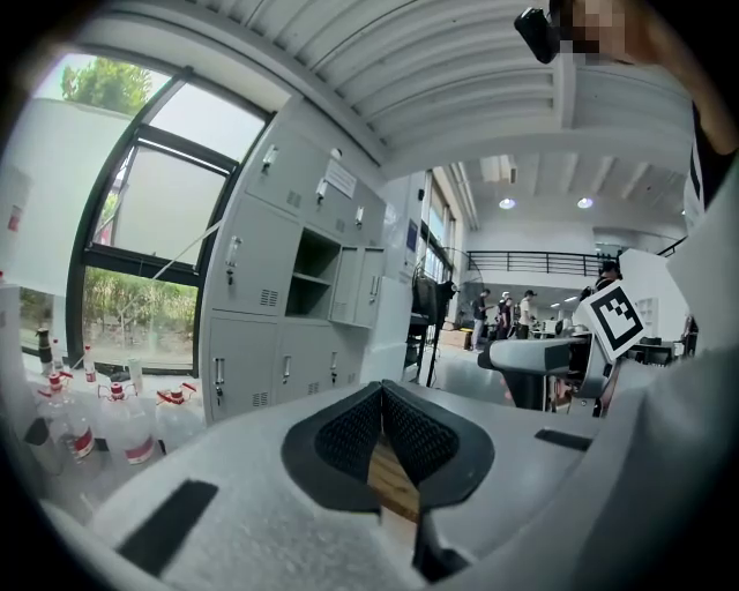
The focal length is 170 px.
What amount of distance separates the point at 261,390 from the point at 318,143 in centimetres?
178.0

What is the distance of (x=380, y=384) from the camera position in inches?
4.08

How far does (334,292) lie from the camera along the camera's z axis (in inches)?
36.28

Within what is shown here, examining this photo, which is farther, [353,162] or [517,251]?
[517,251]

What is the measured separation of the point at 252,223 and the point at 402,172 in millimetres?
1868

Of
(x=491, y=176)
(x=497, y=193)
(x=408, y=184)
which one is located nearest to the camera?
(x=408, y=184)

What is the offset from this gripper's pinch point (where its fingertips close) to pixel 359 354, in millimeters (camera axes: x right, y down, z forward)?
(-102, 339, 1000)

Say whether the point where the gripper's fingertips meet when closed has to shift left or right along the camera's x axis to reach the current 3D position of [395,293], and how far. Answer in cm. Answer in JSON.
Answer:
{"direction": "right", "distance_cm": 15.1}

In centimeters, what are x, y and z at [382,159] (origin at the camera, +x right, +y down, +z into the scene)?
(10.1, -156.3, 171.1)

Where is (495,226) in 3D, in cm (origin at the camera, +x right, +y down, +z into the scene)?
(441.0, -248.8, 533.2)

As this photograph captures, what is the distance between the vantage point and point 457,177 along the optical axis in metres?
4.125

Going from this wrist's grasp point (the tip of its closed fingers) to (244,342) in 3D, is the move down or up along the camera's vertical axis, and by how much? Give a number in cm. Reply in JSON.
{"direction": "down", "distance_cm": 12.8}

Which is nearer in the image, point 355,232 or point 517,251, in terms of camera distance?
point 355,232

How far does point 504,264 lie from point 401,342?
5.935 meters

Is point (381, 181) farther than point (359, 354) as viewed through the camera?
Yes

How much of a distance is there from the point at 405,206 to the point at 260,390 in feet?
8.421

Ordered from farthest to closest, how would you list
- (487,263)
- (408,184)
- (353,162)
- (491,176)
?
(487,263) → (491,176) → (408,184) → (353,162)

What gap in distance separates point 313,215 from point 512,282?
6.561 metres

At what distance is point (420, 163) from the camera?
1.592 meters

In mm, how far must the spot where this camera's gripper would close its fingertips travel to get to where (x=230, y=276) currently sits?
679

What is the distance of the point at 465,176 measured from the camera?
3993mm

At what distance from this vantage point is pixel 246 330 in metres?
0.579

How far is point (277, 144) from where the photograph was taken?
570 millimetres

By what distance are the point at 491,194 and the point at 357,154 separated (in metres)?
5.408

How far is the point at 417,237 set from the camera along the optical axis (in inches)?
103.29

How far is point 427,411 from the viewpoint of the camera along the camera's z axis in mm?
70

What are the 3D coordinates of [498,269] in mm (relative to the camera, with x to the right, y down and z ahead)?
(4338, -905, 5320)
